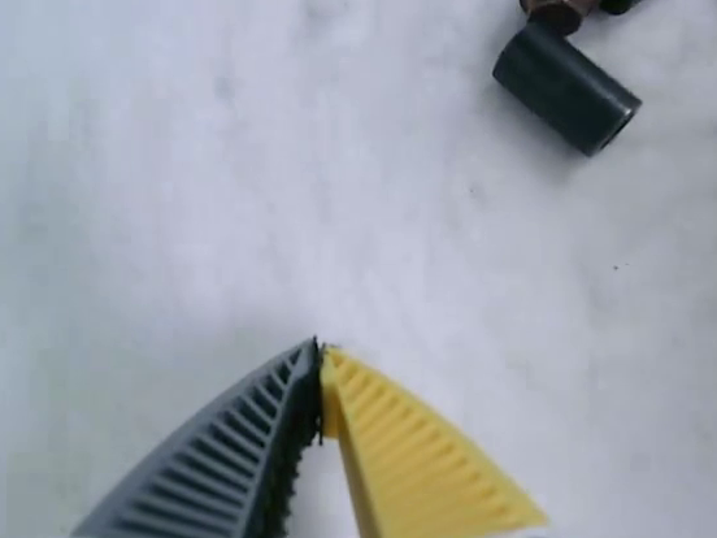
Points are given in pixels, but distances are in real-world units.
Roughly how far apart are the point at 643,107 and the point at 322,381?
0.104m

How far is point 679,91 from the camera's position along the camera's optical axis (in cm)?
14.6

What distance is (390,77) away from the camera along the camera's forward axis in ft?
0.506

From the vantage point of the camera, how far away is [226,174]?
155mm

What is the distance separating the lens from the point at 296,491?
5.54 inches

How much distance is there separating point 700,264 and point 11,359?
0.567ft

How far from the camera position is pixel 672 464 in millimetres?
134

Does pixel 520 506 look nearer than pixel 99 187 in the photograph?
Yes

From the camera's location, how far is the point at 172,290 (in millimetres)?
151

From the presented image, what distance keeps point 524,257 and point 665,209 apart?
35mm

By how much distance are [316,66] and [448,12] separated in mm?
38

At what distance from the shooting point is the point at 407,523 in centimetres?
8.4

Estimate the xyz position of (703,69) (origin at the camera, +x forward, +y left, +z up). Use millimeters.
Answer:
(147, -85, 49)

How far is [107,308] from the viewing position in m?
0.152

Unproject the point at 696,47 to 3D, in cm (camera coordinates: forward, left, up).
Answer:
(14.8, -8.5, 5.5)

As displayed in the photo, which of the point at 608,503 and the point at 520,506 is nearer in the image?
the point at 520,506

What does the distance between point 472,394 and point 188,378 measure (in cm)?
7.0

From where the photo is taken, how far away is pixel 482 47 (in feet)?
0.502

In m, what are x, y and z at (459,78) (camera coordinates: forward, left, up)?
(0.152, -0.026, 0.049)

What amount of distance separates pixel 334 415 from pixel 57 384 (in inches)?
3.18

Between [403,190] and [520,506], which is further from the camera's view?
[403,190]
